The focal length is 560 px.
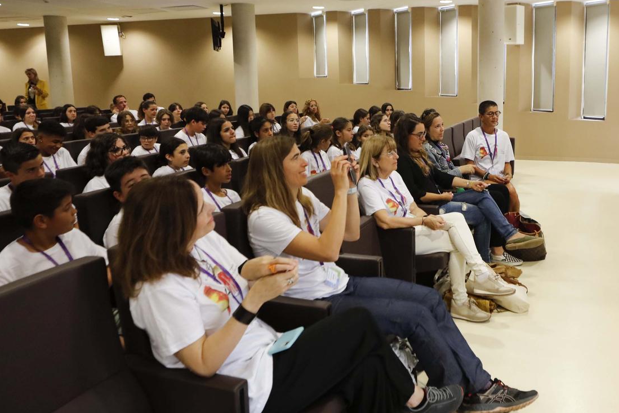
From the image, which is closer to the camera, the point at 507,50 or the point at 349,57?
the point at 507,50

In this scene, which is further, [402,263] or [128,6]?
[128,6]

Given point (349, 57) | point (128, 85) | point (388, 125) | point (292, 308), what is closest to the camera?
point (292, 308)

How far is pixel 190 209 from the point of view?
70.8 inches

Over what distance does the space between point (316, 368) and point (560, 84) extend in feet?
29.7

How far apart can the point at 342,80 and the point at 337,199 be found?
1005cm

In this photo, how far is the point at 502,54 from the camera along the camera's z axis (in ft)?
25.8

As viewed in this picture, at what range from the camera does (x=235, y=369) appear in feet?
6.02

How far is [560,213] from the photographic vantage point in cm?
576

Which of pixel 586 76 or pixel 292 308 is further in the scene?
pixel 586 76

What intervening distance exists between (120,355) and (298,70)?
11.1m

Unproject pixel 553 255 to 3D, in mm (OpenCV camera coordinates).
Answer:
(2049, 414, 4454)

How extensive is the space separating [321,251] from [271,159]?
47cm

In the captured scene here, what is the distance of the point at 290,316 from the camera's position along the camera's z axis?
2299mm

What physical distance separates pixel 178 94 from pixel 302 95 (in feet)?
11.5

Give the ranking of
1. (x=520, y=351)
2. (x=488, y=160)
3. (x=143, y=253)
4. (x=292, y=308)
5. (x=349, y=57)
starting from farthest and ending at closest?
(x=349, y=57), (x=488, y=160), (x=520, y=351), (x=292, y=308), (x=143, y=253)

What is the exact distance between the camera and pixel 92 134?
6.08 m

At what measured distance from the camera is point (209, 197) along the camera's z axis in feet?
10.8

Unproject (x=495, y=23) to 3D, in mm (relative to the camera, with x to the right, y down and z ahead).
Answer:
(2746, -2710, 7712)

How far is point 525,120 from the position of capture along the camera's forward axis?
9710 mm

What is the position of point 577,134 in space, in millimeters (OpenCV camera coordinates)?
(4822, -1277, 9315)

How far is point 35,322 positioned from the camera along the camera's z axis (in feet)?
5.35

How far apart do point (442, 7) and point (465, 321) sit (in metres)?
8.48
